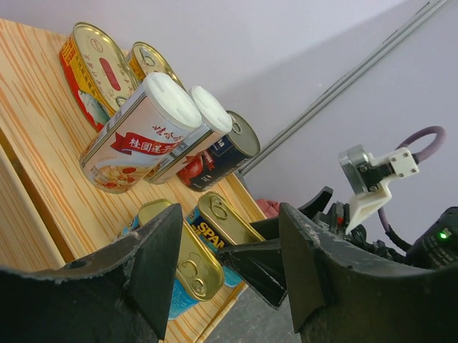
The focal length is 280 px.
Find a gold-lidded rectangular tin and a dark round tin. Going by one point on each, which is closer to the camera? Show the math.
Gold-lidded rectangular tin: pixel (99, 76), depth ≈ 32.7 cm
Dark round tin: pixel (239, 146), depth ≈ 36.1 cm
Comparison: 32.7 < 36.1
Closer to the camera: gold-lidded rectangular tin
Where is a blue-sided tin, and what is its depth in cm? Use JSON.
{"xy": [213, 219], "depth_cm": 29.4}
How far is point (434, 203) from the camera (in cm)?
77.6
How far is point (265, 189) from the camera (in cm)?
112.2
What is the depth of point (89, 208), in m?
0.262
